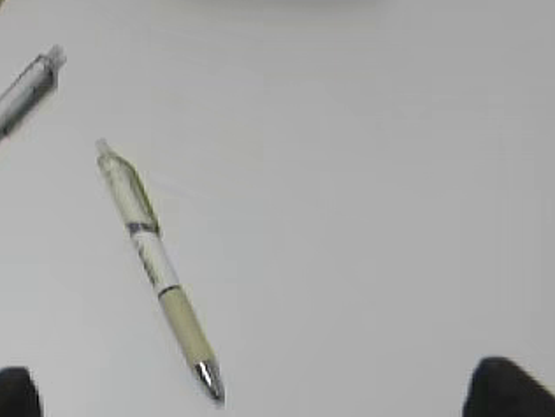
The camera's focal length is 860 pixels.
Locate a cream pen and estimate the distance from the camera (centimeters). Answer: (158, 268), 38.3 cm
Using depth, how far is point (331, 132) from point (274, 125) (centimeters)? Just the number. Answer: 2.9
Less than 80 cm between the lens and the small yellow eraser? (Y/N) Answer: not in view
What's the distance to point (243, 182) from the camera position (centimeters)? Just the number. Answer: 42.4
